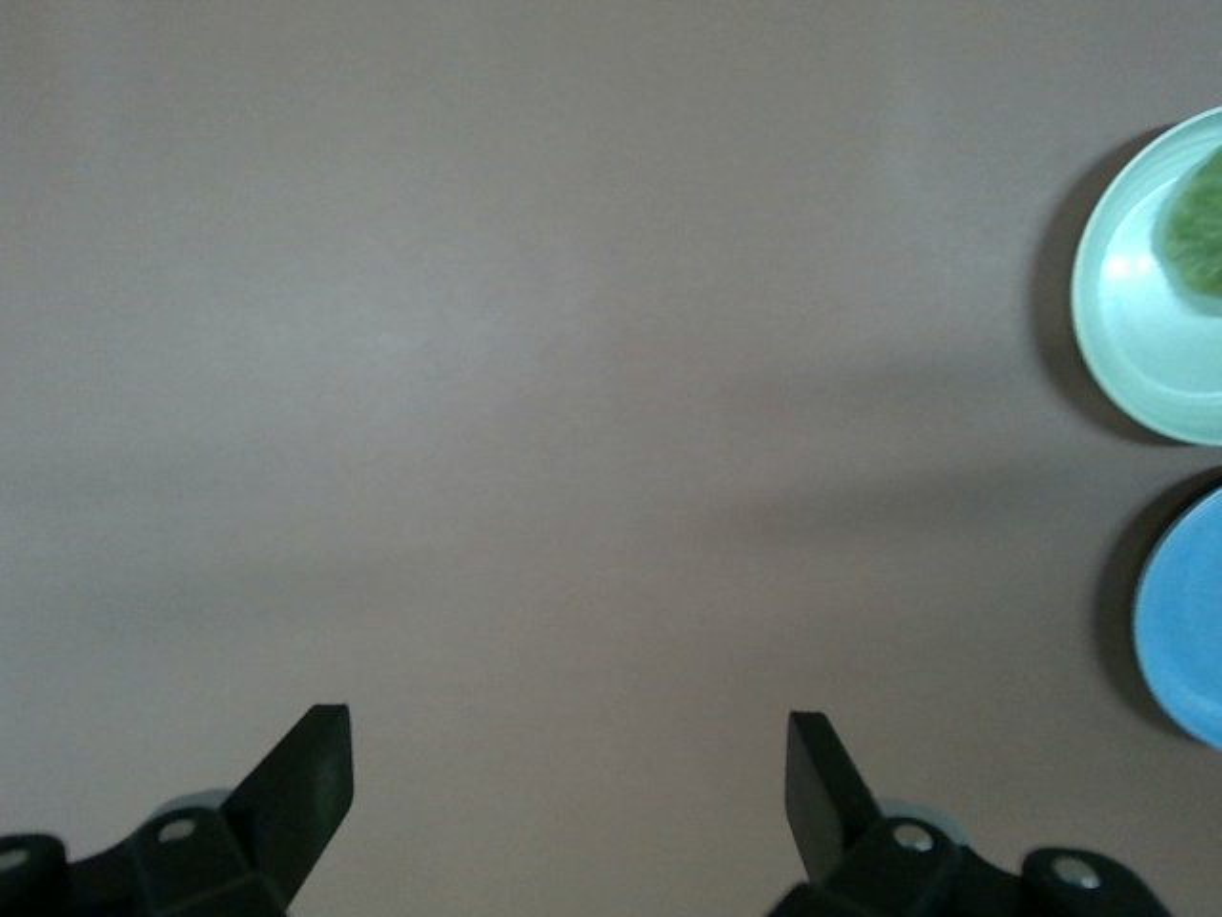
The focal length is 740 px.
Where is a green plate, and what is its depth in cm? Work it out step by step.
Position in the image: (1148, 333)
Endpoints: (1146, 148), (1146, 425)
Apparent size = 425 - 148 = 277 px
Actual size: about 16.3 cm
Depth = focal length * actual size / apparent size = 740 * 16.3 / 277 = 43.5 cm
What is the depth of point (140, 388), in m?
0.502
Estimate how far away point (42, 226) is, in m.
0.490
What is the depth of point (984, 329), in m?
0.468
